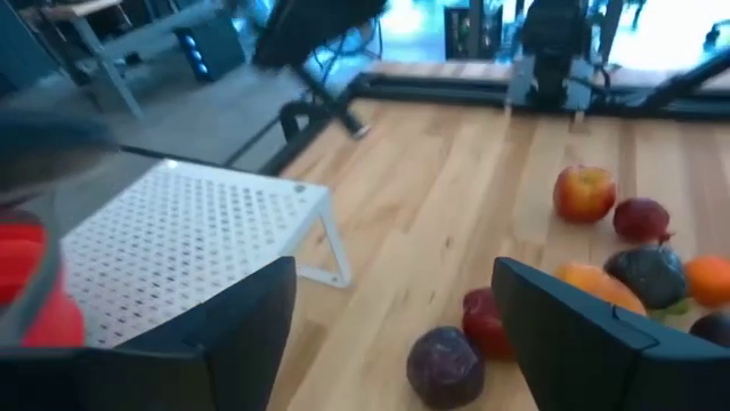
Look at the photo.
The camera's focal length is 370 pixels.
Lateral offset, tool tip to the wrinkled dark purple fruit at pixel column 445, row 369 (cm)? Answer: right 5.0 cm
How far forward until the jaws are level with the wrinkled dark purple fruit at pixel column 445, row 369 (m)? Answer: around 0.130 m
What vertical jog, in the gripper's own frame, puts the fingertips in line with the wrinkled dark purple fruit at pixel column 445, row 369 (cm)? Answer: down 15.9 cm
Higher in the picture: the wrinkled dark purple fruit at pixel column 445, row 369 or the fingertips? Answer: the fingertips
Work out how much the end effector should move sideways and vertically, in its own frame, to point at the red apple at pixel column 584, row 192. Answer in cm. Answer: right 22.7 cm, then down 6.5 cm
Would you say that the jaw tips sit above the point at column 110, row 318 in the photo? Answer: yes
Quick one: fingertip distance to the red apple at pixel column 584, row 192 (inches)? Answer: around 14.7 in
